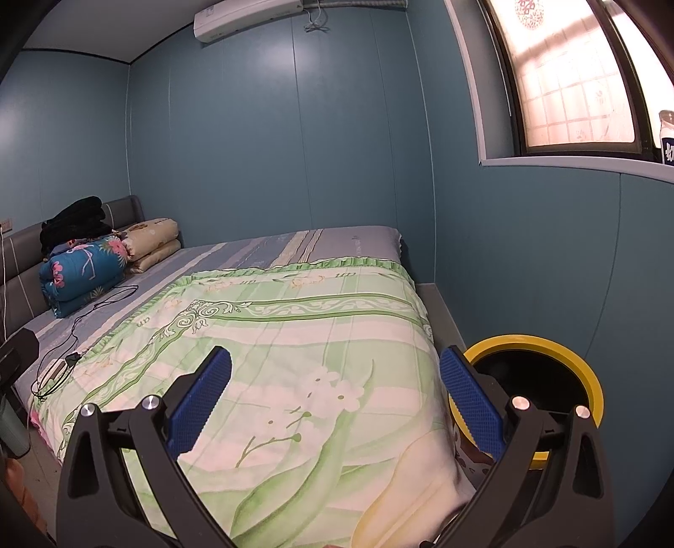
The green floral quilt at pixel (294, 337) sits 54.9 cm from the camera.
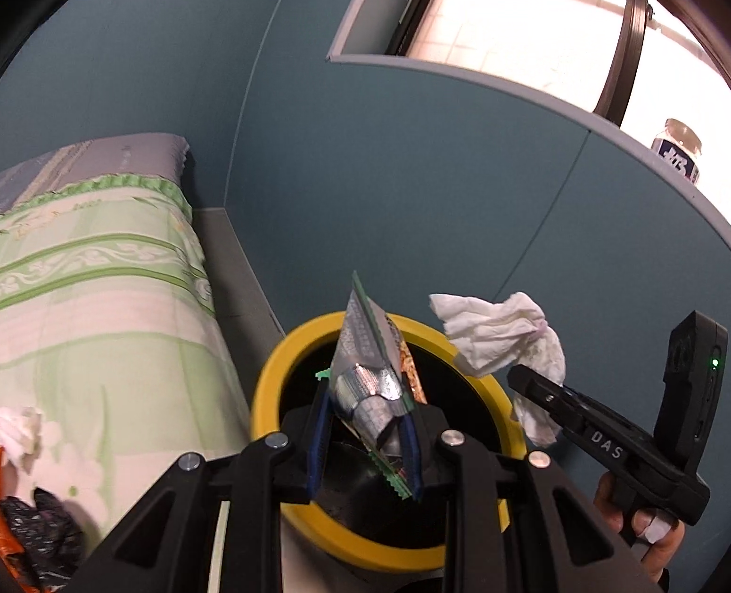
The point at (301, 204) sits 75.9 cm from the camera.
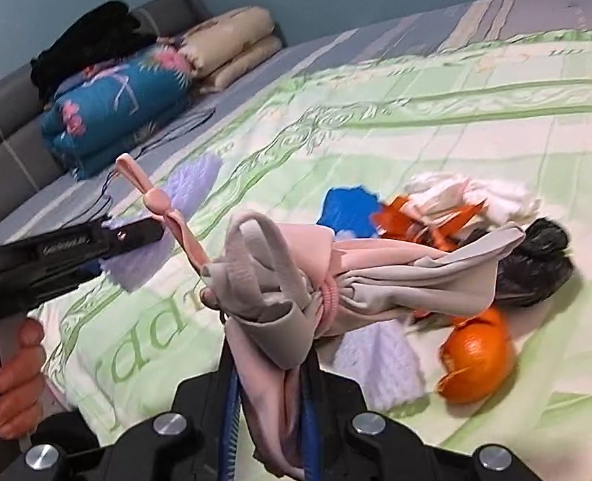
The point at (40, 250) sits 21.4 cm from the camera.
